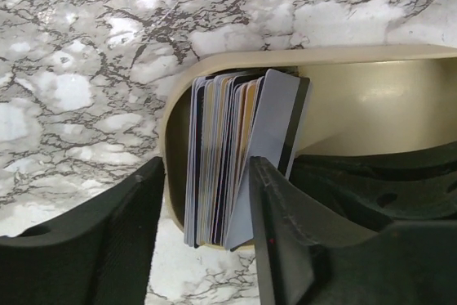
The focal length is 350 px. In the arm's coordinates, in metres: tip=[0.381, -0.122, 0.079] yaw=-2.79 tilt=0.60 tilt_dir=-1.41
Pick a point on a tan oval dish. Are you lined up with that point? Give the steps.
Tan oval dish: at (404, 98)
Where the gripper would land if it went straight down: (204, 154)
Offset right in the image ~ 0.132 m
Offset up in the image ~ 0.009 m
Image right, in the arm's axes = (cos(yaw), sin(yaw)) = (cos(-2.79), sin(-2.79)) = (-0.939, -0.344)
Image up, in the arm's axes = (-sin(yaw), cos(yaw)) = (0.344, -0.939)
Move = offset right * image right + offset up * image up = 0.132 * (-0.939, -0.344) + 0.009 * (0.344, -0.939) = (-0.121, -0.054) m
Target = tip + move = (0.381, -0.122) + (-0.121, -0.054) = (0.260, -0.176) m
Distance to move = sqrt((-0.121)**2 + (-0.054)**2) = 0.133 m
Lined up (within 0.02 m)? 0.133 >= 0.02, so no
